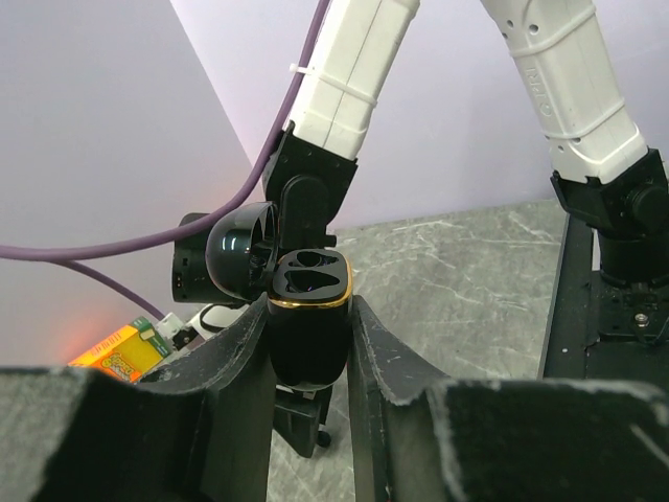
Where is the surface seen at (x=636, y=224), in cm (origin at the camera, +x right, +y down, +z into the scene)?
(28.0, -2.7, 37.4)

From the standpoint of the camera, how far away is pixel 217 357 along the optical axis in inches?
3.43

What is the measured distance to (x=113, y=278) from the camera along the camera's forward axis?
0.768 meters

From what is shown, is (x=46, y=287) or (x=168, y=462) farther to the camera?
(x=46, y=287)

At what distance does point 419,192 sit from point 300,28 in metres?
0.389

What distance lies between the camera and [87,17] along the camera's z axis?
29.13 inches

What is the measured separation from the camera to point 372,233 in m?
0.840

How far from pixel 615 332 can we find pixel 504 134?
1.367 feet

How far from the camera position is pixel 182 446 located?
0.054m

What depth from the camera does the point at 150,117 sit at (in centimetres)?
83.1

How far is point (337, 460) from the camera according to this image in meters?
0.398

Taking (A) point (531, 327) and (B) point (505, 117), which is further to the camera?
(B) point (505, 117)

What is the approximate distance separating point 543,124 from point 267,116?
2.205 ft

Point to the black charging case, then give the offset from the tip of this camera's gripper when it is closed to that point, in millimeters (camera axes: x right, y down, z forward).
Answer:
(309, 284), offset (-1, -8, -27)

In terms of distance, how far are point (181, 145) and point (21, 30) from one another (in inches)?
12.39

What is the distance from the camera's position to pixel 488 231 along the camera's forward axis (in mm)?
660

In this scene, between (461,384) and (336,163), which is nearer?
(461,384)

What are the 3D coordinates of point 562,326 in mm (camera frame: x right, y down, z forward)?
(247, 79, 437)
